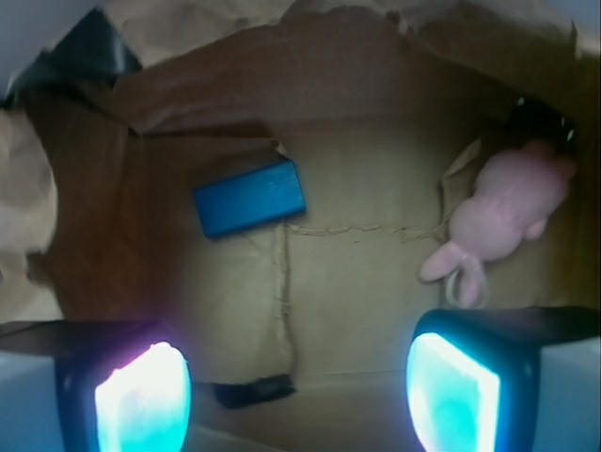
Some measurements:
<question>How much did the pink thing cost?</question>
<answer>Can't tell from the photo.</answer>
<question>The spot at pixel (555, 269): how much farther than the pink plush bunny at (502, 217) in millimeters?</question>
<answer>approximately 35 mm</answer>
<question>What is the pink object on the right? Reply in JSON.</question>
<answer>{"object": "plush toy"}</answer>
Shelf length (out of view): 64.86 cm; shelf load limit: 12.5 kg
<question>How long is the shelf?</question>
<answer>The shelf is 64.86 cm long.</answer>
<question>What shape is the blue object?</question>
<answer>The blue object is a rectangular block.</answer>
